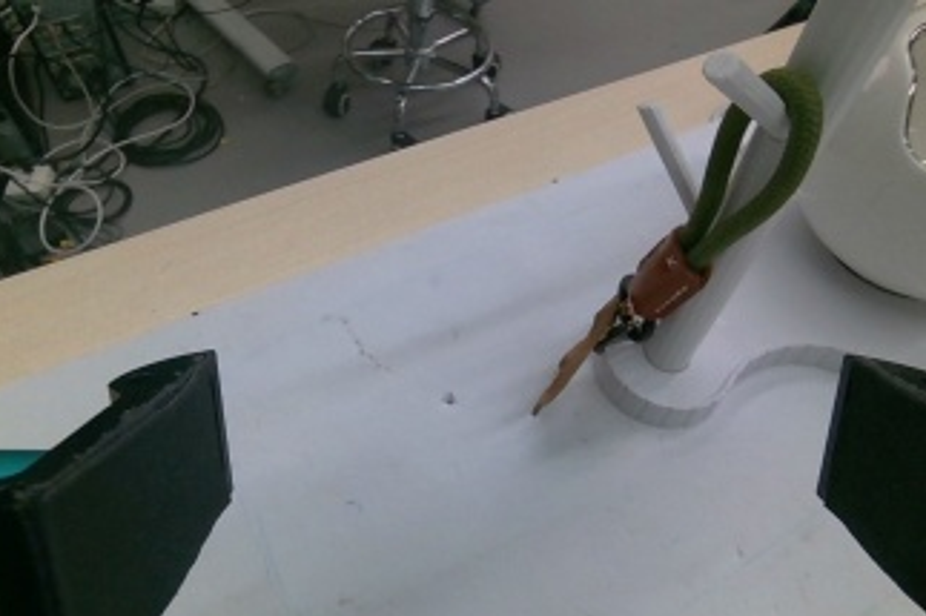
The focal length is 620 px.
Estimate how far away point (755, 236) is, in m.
0.202
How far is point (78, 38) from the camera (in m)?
1.255
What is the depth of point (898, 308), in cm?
29.1
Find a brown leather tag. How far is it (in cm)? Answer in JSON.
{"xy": [666, 282], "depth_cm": 21.5}
